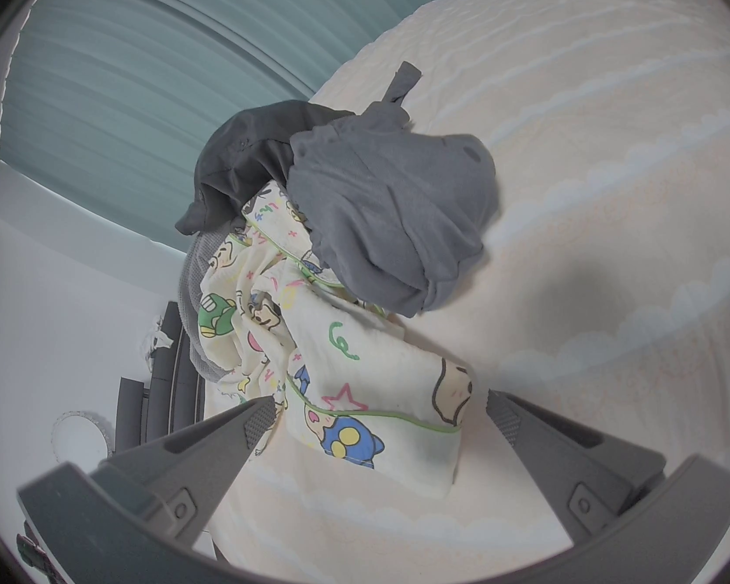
**does the camera sit more than 25 cm from the point at (x=333, y=340)
Yes or no?**
no

**In this image, which is closer: the point at (x=550, y=138) or the point at (x=421, y=114)?**
point at (x=550, y=138)

**Compare the depth of the point at (x=369, y=264) and the point at (x=305, y=247). Which is farther?**
point at (x=305, y=247)

